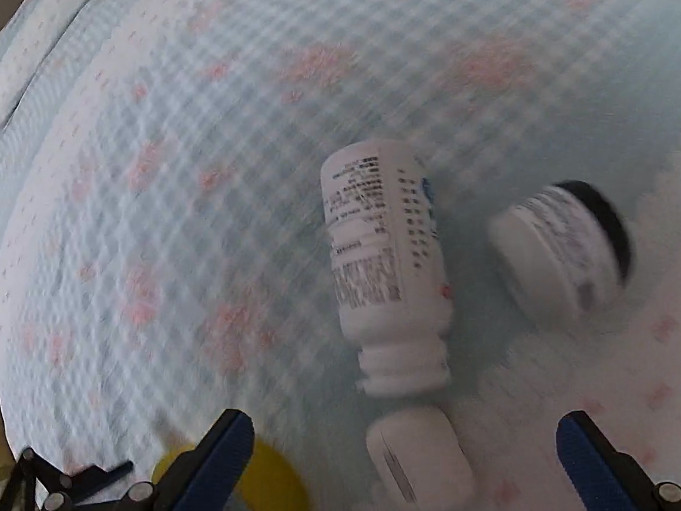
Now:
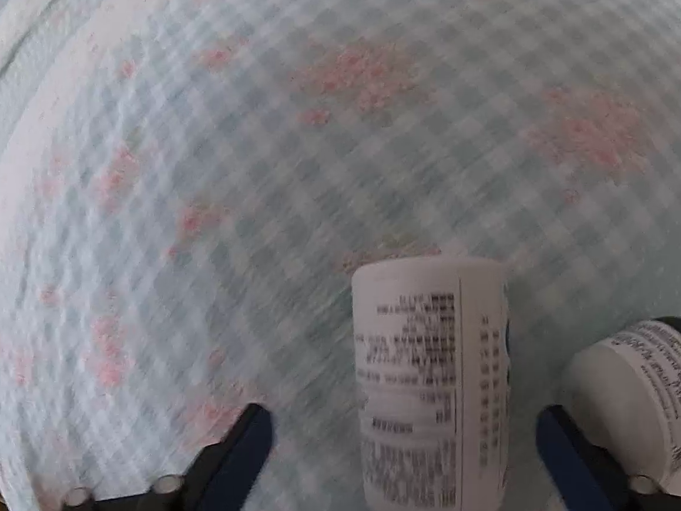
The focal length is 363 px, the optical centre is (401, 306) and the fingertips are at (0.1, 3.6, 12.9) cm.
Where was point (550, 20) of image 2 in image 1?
[449, 2]
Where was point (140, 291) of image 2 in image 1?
[170, 240]
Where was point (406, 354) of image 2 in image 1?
[351, 196]
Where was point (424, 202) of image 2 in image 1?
[369, 134]
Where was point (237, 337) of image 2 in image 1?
[246, 251]
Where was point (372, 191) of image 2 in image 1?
[334, 133]
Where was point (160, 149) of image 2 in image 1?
[179, 139]
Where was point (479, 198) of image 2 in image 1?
[406, 124]
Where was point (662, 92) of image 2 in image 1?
[543, 30]
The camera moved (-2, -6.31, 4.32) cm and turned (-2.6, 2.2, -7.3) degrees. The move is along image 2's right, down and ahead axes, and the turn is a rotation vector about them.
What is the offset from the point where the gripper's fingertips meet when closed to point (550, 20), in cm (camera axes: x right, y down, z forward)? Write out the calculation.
In image 1: (449, 2)
Lens distortion: too large to triangulate
Depth by eye ≈ 11.9 cm
Right of the camera ≈ 7.0 cm
Down from the camera ≈ -13.4 cm
From the fingertips = (right, down, depth) - fingertips = (7.0, -13.4, 11.9) - (0.1, 3.6, 12.9) = (6.9, -17.0, -1.0) cm
Between the fingers? no
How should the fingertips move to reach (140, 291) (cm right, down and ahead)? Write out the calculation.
In image 1: (170, 240)
Lens distortion: too large to triangulate
Depth by eye ≈ 15.2 cm
Right of the camera ≈ -13.5 cm
Down from the camera ≈ -0.8 cm
From the fingertips = (right, down, depth) - fingertips = (-13.5, -0.8, 15.2) - (0.1, 3.6, 12.9) = (-13.6, -4.4, 2.3) cm
Between the fingers? no
